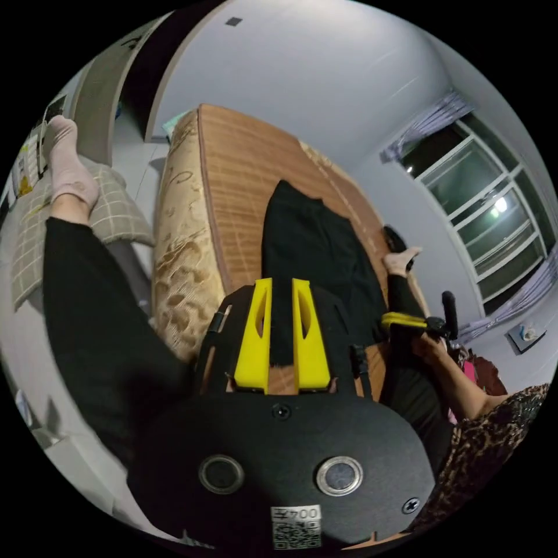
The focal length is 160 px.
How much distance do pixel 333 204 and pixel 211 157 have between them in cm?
84.4

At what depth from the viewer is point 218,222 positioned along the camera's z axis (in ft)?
1.360

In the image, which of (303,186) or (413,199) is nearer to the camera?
(303,186)

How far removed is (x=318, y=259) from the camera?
1.986 ft

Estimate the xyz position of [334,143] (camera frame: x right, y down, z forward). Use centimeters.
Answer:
(108.3, -287.1, 250.0)

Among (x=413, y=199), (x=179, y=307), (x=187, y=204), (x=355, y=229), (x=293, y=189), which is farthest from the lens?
(x=413, y=199)

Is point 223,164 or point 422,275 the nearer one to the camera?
point 223,164

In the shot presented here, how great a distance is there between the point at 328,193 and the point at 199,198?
3.300ft

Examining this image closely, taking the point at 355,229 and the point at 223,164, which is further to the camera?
the point at 355,229

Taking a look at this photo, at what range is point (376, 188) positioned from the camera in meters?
2.999

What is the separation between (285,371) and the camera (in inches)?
13.78

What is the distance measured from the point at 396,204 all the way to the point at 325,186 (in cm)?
284.5

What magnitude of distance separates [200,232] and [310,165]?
54.00 inches

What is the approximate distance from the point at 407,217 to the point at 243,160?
3554 mm

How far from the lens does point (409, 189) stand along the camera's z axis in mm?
2502

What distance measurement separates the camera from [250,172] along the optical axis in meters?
0.626

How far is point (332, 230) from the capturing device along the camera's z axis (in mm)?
776

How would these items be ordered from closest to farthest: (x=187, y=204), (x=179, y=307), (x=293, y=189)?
(x=179, y=307)
(x=187, y=204)
(x=293, y=189)

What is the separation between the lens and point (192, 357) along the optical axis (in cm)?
28.1

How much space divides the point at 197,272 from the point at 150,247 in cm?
23.8

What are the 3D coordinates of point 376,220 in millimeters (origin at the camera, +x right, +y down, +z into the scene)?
(1253, -835, 1844)

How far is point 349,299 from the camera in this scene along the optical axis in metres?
0.614

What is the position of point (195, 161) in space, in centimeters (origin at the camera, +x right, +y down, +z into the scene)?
(-33.3, -47.3, 47.3)
